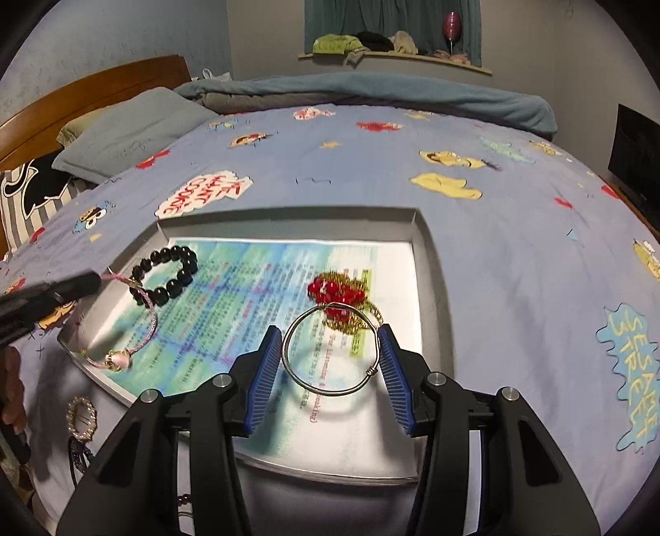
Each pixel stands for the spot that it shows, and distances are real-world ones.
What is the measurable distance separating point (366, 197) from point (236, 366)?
0.826 feet

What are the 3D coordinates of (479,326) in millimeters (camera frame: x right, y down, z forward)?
(104, 39, 148)

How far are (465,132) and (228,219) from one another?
0.685 meters

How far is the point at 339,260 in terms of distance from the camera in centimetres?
20.8

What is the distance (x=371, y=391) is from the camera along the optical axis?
126 mm

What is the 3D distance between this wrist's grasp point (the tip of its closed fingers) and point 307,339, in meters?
0.032

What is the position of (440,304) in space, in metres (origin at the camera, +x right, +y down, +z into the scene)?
(0.062, 0.019, 0.129)

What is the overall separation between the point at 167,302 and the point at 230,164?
0.340 m

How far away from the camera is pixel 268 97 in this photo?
0.892 meters

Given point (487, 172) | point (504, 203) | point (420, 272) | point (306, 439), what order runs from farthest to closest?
point (487, 172) → point (504, 203) → point (420, 272) → point (306, 439)

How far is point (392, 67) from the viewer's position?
1511 millimetres

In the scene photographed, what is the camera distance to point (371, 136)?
505 mm

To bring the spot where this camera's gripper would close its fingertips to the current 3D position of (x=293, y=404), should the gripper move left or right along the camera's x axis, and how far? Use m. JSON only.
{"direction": "left", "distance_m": 0.020}

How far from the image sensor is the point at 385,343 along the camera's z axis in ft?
0.343

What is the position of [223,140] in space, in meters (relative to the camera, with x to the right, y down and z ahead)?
(-0.290, -0.361, 0.600)

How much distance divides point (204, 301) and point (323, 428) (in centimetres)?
13.8

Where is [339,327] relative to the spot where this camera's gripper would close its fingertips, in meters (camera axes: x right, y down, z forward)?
(0.007, 0.000, 0.031)

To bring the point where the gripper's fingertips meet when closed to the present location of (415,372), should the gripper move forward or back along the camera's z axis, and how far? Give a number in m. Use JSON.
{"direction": "back", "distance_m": 0.047}

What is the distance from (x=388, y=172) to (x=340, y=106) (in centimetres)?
72.9

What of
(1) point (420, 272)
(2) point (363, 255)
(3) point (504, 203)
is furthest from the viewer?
(3) point (504, 203)

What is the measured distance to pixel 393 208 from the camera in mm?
201

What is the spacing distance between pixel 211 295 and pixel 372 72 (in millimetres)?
1101

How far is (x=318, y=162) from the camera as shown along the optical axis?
0.394m

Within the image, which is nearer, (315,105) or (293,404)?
(293,404)

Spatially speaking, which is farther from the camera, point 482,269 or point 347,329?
point 482,269

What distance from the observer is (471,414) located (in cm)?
6.0

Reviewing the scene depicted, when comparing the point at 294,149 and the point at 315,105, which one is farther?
the point at 315,105
